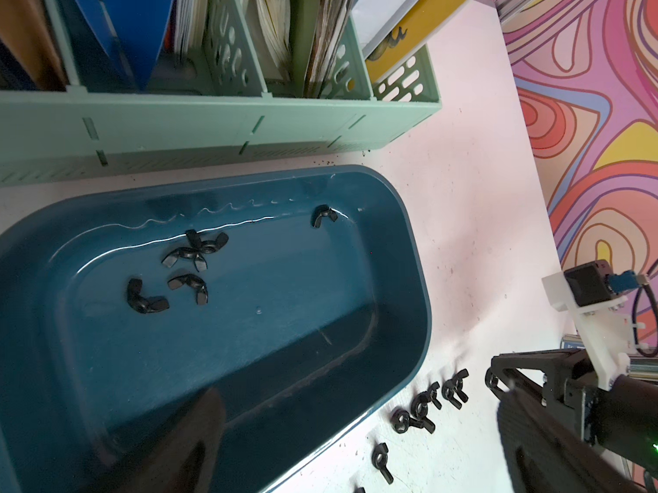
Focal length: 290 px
The dark teal storage box near <415, 273> appears at a camera distance of 24.5 cm.
From where the picture was taken, the spot at pixel <539, 75> is about 53.0 cm away.
The spot at pixel <477, 34> is at a depth of 45.9 cm.
